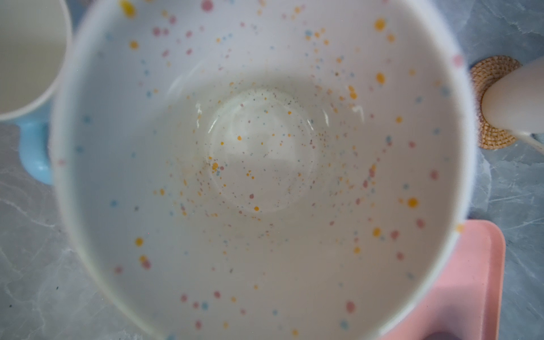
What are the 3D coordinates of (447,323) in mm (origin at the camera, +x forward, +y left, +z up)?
(248, -236, -191)

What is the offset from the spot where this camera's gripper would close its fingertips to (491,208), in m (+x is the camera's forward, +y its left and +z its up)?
(0.156, -0.298, 0.000)

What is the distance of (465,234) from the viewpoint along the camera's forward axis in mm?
245

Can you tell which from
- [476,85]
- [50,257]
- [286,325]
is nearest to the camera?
[286,325]

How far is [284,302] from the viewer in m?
0.066

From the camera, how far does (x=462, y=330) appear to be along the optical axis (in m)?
0.251

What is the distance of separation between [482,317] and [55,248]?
1.731ft

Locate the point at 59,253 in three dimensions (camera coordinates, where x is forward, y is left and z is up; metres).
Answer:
(0.209, 0.226, -0.089)

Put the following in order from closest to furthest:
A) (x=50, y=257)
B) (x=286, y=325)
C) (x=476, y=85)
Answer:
(x=286, y=325), (x=50, y=257), (x=476, y=85)

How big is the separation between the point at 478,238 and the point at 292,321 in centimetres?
32.9

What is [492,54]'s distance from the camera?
9.51 inches

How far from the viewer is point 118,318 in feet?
0.714

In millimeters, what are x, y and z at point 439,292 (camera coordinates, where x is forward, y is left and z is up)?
(245, -224, -151)

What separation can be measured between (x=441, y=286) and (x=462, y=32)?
0.300 meters

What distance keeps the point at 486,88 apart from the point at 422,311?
0.274 metres

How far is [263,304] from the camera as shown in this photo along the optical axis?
6.6 cm

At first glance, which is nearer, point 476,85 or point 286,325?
point 286,325

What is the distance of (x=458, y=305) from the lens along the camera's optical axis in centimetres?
24.9

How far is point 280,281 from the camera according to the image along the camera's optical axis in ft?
0.243

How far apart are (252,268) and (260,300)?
0.013 m

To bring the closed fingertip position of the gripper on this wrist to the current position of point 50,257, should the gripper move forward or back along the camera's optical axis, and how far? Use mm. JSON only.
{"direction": "forward", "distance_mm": 115}

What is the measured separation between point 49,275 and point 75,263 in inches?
1.18

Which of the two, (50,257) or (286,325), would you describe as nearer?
(286,325)

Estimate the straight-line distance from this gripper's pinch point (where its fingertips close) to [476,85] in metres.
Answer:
0.329

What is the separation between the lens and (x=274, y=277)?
0.077 metres

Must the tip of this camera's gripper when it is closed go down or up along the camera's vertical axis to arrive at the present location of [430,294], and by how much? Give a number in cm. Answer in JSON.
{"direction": "down", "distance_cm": 10.3}
